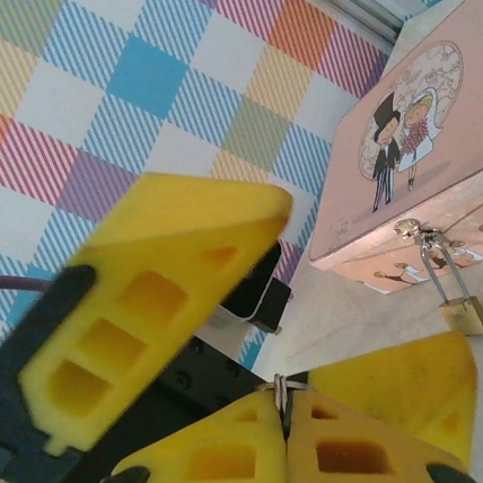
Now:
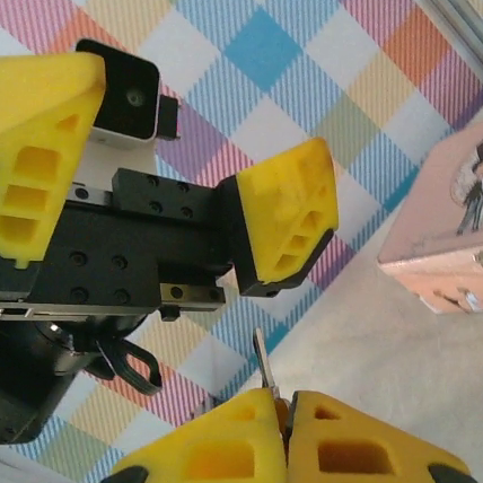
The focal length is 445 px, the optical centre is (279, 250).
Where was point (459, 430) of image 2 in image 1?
hidden
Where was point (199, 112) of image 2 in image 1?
[101, 157]
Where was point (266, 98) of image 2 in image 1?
[167, 124]
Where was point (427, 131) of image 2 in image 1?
[338, 110]
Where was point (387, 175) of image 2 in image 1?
[313, 165]
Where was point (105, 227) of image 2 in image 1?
moved
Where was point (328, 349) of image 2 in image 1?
[298, 359]
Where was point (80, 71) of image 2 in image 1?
moved
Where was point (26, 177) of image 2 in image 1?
moved
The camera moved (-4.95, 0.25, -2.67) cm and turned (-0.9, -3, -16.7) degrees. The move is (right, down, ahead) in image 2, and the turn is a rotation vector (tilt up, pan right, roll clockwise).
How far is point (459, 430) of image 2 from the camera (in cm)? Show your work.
In image 1: hidden, so can't triangulate
Depth by eye ≈ 34.5 cm
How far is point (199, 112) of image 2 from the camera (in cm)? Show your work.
In image 1: (101, 157)
Lens distortion: small
Corrected for the turn = (101, 157) rotated by (0.9, 3, 16.7) degrees = (161, 108)
Shift in x = 161 − 199 = -38 px
Pixels from centre = 161 − 279 = -118 px
Depth = (focal length × move right − pixels from centre × move ahead) / shift = (445 × (-4.95) − (-118) × (-2.67)) / (-38) = (-2202.75 − 315.06) / (-38) = -2517.81 / (-38) = 66.3 cm
